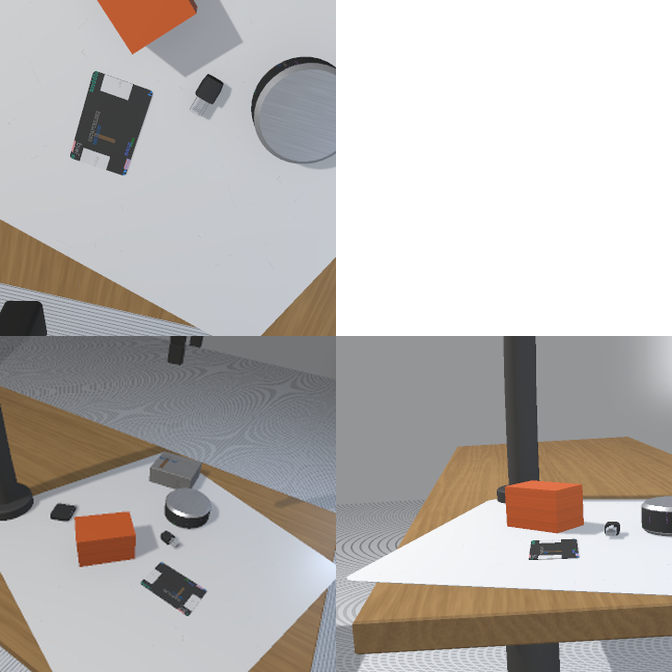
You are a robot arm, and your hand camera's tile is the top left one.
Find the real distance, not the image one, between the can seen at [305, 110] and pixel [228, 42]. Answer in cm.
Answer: From the can seen at [305, 110] to pixel [228, 42] it is 8.5 cm.
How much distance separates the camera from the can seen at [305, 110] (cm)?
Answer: The can seen at [305, 110] appears at a camera distance of 38.4 cm.
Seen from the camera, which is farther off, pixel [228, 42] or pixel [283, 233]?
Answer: Comparing pixel [283, 233] and pixel [228, 42], the more distant object is pixel [283, 233].
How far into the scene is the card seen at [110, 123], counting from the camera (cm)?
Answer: Seen from the camera, the card seen at [110, 123] lies at a depth of 43.6 cm.
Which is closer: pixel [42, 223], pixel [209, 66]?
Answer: Of pixel [209, 66] and pixel [42, 223], the one nearer the lens is pixel [209, 66].
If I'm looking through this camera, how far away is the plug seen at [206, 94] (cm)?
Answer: The camera is separated from the plug seen at [206, 94] by 40.5 cm.
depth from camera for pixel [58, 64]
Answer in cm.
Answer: The camera depth at pixel [58, 64] is 41.8 cm.
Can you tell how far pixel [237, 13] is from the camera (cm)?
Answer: The z-distance from the camera to pixel [237, 13] is 39.2 cm.
